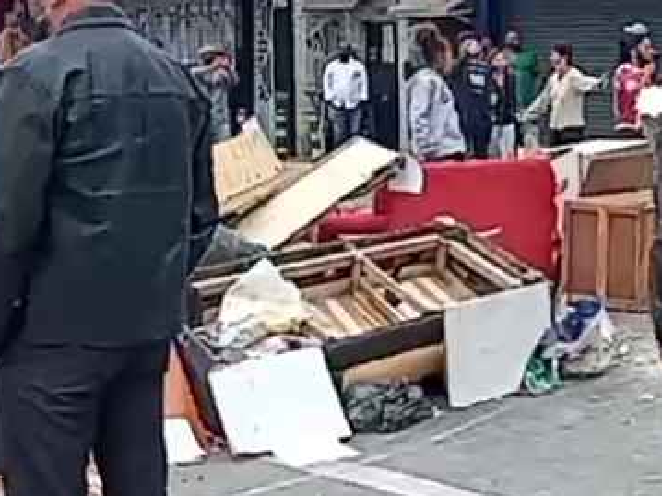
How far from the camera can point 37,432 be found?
4.13m

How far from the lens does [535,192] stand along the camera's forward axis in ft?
34.6

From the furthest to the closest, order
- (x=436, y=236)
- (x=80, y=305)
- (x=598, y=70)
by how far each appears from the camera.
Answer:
(x=598, y=70)
(x=436, y=236)
(x=80, y=305)

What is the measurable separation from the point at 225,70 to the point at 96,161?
16625 millimetres

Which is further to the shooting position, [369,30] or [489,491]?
[369,30]

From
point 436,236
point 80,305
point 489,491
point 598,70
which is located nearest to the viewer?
point 80,305

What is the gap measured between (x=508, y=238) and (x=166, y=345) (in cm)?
641

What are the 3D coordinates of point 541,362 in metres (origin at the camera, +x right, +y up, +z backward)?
(0.96, -0.52, -8.55)

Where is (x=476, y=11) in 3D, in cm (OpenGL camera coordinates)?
(189, 306, -2401)

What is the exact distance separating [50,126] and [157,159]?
266 millimetres

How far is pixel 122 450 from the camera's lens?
4259 mm

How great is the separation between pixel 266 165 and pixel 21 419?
6.75 meters

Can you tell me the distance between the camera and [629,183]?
37.0ft

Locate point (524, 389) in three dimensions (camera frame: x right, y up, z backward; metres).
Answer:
(0.88, -0.64, -8.44)

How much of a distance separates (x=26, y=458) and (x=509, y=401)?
438 centimetres

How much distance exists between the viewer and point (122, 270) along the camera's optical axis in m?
4.07

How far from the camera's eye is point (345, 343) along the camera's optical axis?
7.84m

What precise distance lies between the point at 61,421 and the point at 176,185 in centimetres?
58

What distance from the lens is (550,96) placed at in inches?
744

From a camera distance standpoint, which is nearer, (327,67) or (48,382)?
(48,382)

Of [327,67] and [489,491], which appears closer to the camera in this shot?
[489,491]

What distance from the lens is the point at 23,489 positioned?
4186 mm

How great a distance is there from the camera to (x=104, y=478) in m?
4.32
